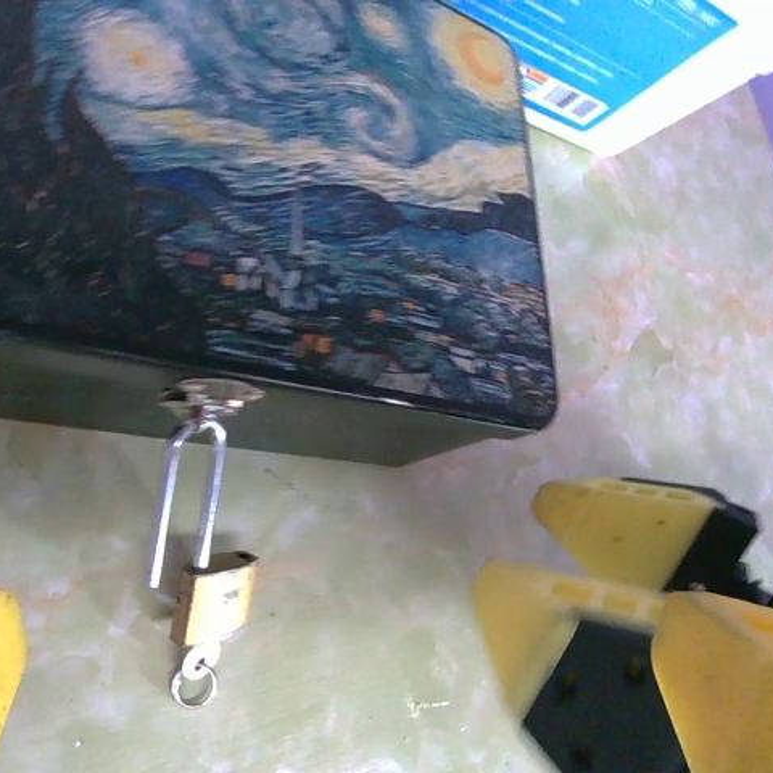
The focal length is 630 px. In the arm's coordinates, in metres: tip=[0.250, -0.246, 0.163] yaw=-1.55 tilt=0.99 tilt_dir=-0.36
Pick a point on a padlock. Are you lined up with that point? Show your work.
Padlock: pixel (214, 595)
Where the gripper would land if lowered straight down: (124, 606)
Gap right in the picture ~ 0.024 m
Gap up in the picture ~ 0.004 m
Picture right, in the arm's axes = (cos(yaw), sin(yaw)) = (cos(-1.55), sin(-1.55)) = (0.021, -1.000)
Picture up, in the arm's axes = (-sin(yaw), cos(yaw)) = (1.000, 0.021)
Move = gap right * picture right + gap up * picture up = 0.024 * (0.021, -1.000) + 0.004 * (1.000, 0.021) = (0.005, -0.024) m
Target = tip + move = (0.250, -0.246) + (0.005, -0.024) = (0.255, -0.270) m
Distance to move = sqrt(0.005**2 + (-0.024)**2) = 0.025 m
Lined up (within 0.02 m)? 0.025 >= 0.02, so no
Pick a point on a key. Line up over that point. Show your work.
Key: pixel (197, 678)
Where the gripper would land if lowered straight down: (124, 606)
Gap right in the picture ~ 0.029 m
Gap up in the picture ~ -0.023 m
Picture right, in the arm's axes = (cos(yaw), sin(yaw)) = (cos(-1.55), sin(-1.55)) = (0.021, -1.000)
Picture up, in the arm's axes = (-sin(yaw), cos(yaw)) = (1.000, 0.021)
Move = gap right * picture right + gap up * picture up = 0.029 * (0.021, -1.000) + (-0.023) * (1.000, 0.021) = (-0.022, -0.029) m
Target = tip + move = (0.250, -0.246) + (-0.022, -0.029) = (0.228, -0.275) m
Distance to move = sqrt((-0.022)**2 + (-0.029)**2) = 0.036 m
Already lined up (within 0.02 m)? 0.036 >= 0.02, so no
